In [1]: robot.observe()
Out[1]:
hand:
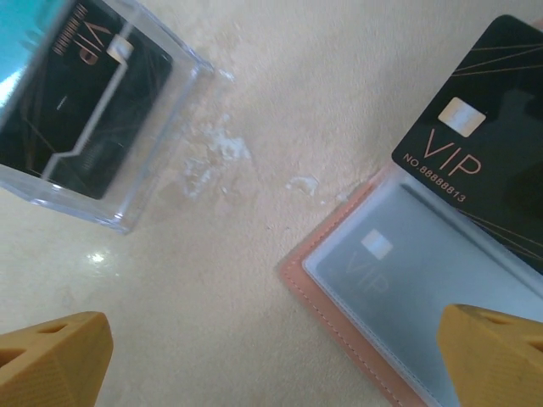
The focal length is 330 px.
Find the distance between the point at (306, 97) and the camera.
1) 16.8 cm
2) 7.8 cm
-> 1) 16.8 cm
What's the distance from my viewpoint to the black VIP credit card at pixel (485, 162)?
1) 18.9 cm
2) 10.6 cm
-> 2) 10.6 cm
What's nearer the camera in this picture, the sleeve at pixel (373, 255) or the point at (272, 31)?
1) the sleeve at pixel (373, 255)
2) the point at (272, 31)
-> 1) the sleeve at pixel (373, 255)
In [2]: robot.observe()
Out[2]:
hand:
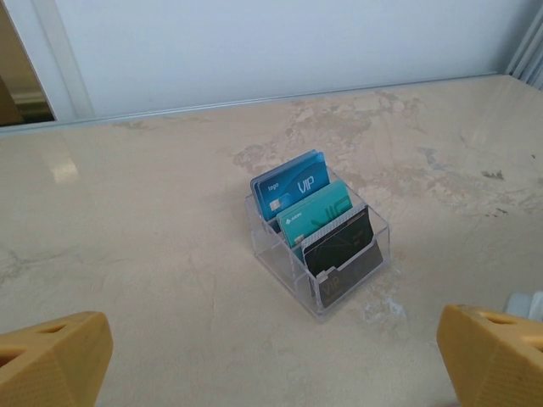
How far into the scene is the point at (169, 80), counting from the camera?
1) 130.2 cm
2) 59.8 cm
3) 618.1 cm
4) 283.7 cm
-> 2) 59.8 cm
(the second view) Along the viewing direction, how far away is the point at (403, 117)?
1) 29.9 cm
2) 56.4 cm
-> 2) 56.4 cm
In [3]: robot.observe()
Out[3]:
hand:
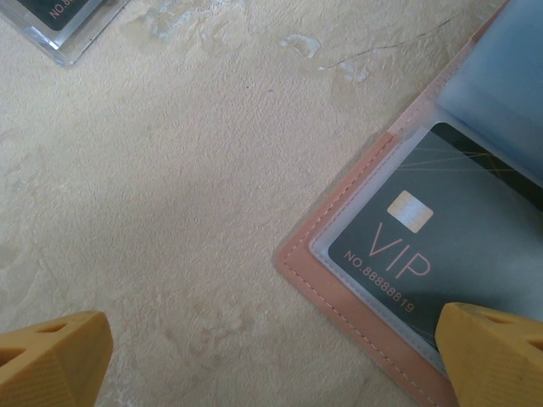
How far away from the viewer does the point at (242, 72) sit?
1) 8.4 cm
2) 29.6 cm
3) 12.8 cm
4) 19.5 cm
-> 3) 12.8 cm
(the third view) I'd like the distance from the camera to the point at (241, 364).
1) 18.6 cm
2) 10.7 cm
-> 2) 10.7 cm
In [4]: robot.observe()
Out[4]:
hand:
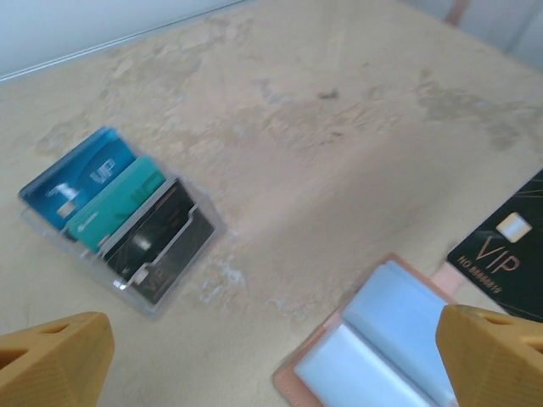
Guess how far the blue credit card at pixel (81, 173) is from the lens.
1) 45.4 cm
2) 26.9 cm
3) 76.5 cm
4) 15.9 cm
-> 2) 26.9 cm
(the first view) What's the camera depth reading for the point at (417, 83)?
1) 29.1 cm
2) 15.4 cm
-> 2) 15.4 cm
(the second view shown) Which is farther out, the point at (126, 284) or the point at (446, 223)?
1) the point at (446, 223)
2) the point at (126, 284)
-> 1) the point at (446, 223)
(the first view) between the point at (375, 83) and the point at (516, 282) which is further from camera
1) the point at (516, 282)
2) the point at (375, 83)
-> 2) the point at (375, 83)
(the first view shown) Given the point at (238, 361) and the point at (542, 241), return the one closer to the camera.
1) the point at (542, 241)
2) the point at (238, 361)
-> 1) the point at (542, 241)
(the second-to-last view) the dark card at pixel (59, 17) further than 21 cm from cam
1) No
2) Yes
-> 1) No
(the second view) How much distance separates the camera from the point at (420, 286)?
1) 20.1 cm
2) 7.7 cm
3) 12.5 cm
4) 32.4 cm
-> 4) 32.4 cm
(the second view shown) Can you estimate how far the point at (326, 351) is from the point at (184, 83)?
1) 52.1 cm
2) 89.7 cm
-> 1) 52.1 cm
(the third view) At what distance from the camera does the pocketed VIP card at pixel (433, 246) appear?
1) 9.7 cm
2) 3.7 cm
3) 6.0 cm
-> 1) 9.7 cm
